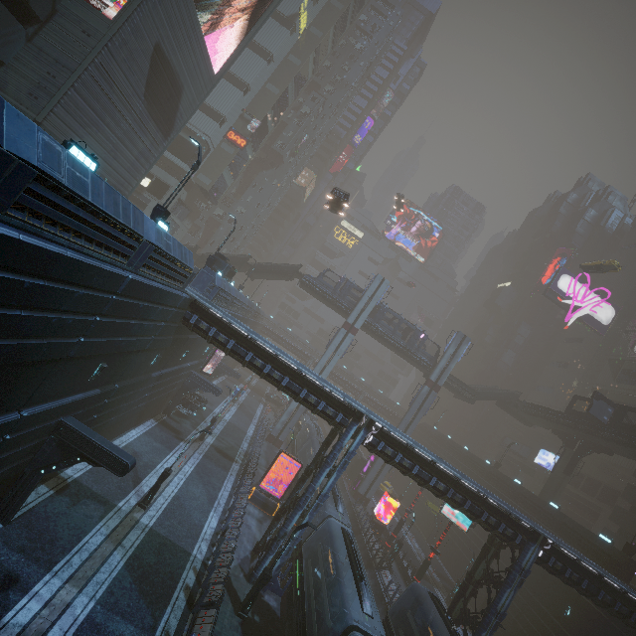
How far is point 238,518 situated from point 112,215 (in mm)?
21524

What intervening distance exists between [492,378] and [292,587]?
235 feet

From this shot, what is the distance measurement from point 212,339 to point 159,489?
11.1 metres

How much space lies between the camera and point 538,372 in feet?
243

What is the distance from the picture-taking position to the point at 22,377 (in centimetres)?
1013

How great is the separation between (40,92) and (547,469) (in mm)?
74254

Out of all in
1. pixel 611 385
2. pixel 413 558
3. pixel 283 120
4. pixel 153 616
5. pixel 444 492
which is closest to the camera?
pixel 153 616

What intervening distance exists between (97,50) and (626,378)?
7513cm

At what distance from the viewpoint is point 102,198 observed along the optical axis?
30.5ft

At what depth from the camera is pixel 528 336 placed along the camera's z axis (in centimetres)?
7769

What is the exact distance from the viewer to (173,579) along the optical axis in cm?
1598

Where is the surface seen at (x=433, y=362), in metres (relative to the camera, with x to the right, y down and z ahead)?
(16.60, 6.34, 45.59)

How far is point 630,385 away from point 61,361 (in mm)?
71411

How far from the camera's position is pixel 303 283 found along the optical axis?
45.1 metres

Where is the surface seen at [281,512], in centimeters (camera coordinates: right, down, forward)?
(-246, 1315, 2153)

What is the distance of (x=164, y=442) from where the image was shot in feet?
87.6

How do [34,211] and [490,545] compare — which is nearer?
[34,211]

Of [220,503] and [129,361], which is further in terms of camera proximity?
[220,503]

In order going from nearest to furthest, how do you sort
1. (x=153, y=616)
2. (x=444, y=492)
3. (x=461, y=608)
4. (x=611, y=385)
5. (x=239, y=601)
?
(x=153, y=616) < (x=239, y=601) < (x=444, y=492) < (x=461, y=608) < (x=611, y=385)

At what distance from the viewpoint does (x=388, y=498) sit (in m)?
52.5

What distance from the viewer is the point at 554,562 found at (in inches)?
800

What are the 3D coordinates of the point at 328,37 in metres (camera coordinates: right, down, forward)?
(1.75, -46.95, 53.19)

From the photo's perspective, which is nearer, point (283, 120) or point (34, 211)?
point (34, 211)
